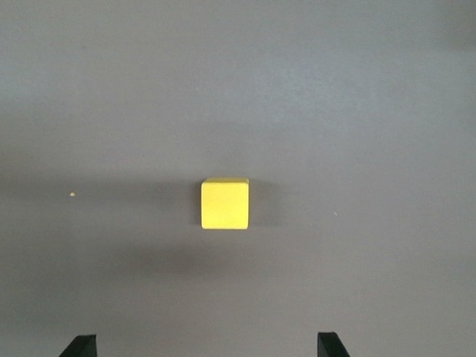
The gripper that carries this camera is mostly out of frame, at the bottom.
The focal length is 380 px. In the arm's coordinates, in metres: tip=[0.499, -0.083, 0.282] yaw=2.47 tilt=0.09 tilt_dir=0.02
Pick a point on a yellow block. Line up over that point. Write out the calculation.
Yellow block: at (224, 194)
Spot straight below the gripper: (235, 219)
Offset right in the image ≈ -0.011 m
Offset up in the image ≈ 0.027 m
Image right, in the arm's axes = (cos(yaw), sin(yaw)) = (cos(2.47), sin(2.47)) = (-0.783, 0.622)
Image up, in the arm's axes = (-sin(yaw), cos(yaw)) = (-0.622, -0.783)
Move = offset right × image right + offset up × image up = -0.011 × (-0.783, 0.622) + 0.027 × (-0.622, -0.783) = (-0.008, -0.028) m
Goal = tip + move = (0.499, -0.083) + (-0.008, -0.028) = (0.491, -0.111) m
Distance to move = √((-0.008)² + (-0.028)²) = 0.029 m
Lined up before the move (within 0.02 m)? 0.029 ≥ 0.02, so no
